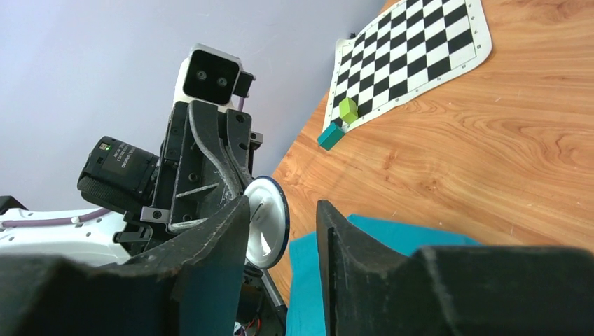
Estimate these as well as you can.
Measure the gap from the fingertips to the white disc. 0.014 metres
